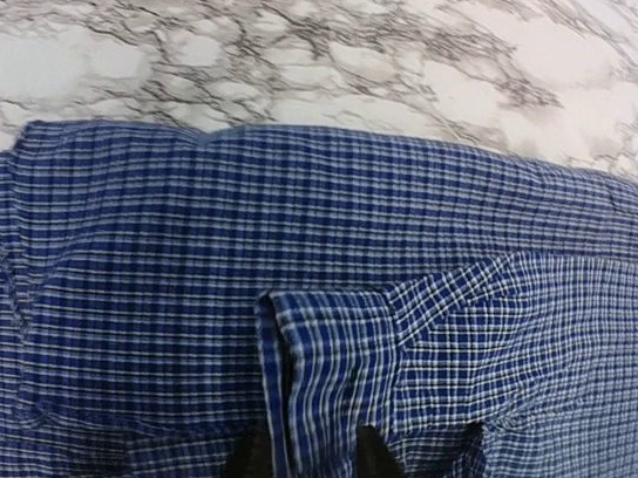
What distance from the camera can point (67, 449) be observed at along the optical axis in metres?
0.125

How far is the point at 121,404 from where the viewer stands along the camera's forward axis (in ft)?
0.426

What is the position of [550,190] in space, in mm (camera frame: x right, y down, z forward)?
(128, -27, 192)

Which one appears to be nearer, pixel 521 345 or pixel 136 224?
pixel 136 224

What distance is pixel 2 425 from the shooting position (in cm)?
12.1

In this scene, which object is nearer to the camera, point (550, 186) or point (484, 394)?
point (484, 394)

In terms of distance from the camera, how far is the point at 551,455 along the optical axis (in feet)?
0.566

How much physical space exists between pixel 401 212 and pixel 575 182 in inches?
4.76

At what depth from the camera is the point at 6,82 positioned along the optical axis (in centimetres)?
15.4

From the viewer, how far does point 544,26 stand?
0.879ft

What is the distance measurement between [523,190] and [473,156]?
3.6cm

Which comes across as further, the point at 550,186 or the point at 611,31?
the point at 611,31

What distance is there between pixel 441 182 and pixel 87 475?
0.203 m

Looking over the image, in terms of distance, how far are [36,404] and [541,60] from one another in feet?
1.244

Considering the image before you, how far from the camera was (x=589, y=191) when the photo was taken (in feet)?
0.655

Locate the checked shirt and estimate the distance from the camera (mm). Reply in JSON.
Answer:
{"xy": [277, 244], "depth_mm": 154}

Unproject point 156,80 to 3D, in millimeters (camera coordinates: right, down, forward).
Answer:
(-81, -79, 175)

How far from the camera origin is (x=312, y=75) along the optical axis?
0.197 m
